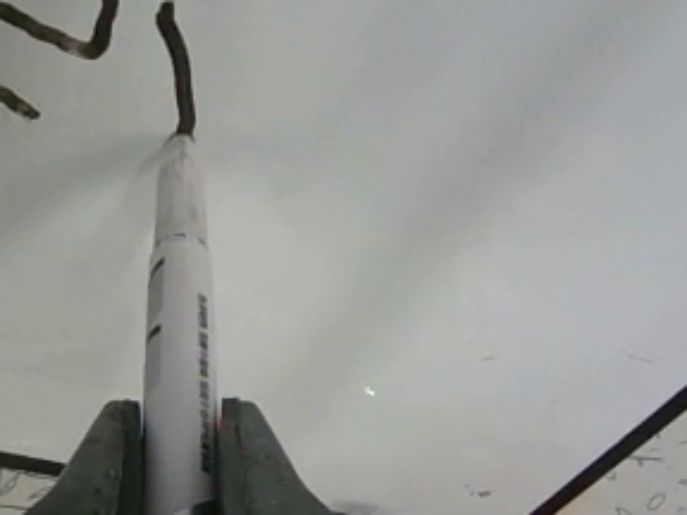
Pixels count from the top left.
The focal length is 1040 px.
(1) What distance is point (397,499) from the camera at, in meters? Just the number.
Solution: 0.281
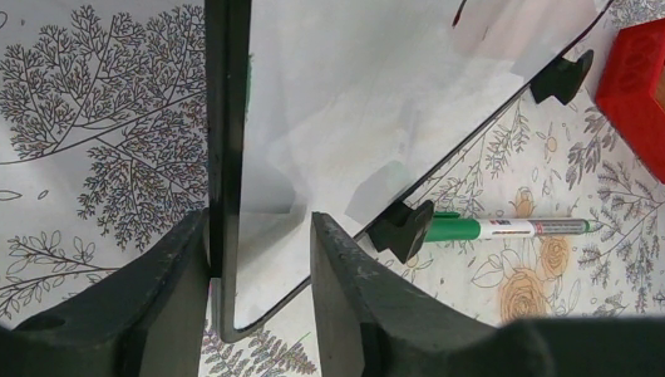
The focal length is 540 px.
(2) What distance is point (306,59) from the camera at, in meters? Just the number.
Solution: 0.102
